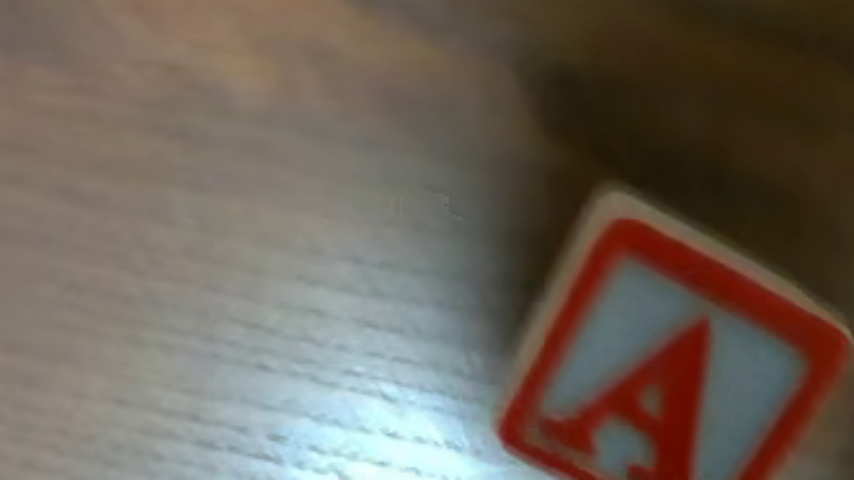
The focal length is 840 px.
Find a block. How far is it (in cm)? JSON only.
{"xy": [685, 354], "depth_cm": 8.7}
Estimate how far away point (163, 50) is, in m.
0.111
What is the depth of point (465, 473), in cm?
12.4
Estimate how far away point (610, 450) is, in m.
0.090
